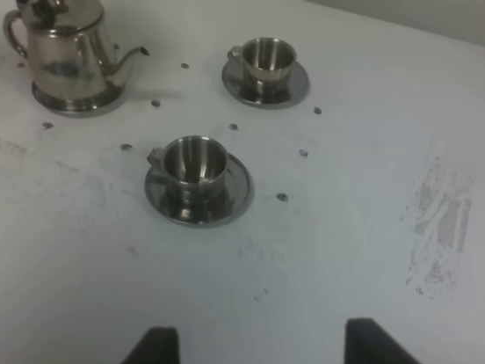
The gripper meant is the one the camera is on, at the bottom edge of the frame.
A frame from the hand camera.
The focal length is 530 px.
<question>Please give the horizontal and the vertical move that line up the jaws with the stainless steel teapot. Answer in cm.</question>
<answer>Jog 15.3 cm left and 0.3 cm up.</answer>
<question>How far ahead of the fingertips is the stainless steel teapot, measured along the gripper's pointing direction (cm)?</question>
<answer>42.2 cm ahead.</answer>
